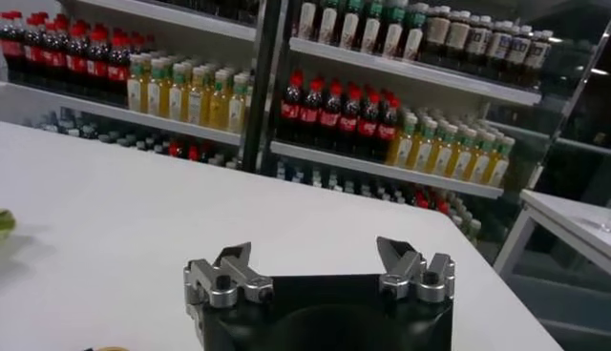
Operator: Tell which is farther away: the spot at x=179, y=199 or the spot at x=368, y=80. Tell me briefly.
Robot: The spot at x=368, y=80, by depth.
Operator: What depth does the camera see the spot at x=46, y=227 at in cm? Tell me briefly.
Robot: 38.1 cm or so.
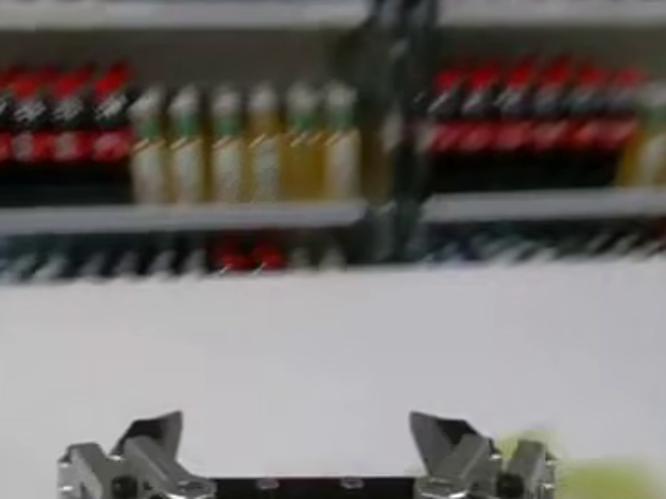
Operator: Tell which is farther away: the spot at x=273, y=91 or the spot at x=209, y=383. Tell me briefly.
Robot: The spot at x=273, y=91, by depth.
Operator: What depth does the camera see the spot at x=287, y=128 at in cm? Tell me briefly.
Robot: 112.0 cm or so.
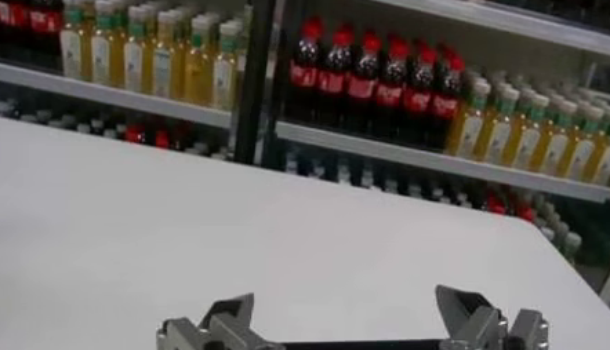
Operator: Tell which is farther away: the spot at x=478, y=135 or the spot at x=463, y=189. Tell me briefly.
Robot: The spot at x=463, y=189, by depth.
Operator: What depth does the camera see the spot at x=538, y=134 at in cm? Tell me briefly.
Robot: 110.9 cm or so.
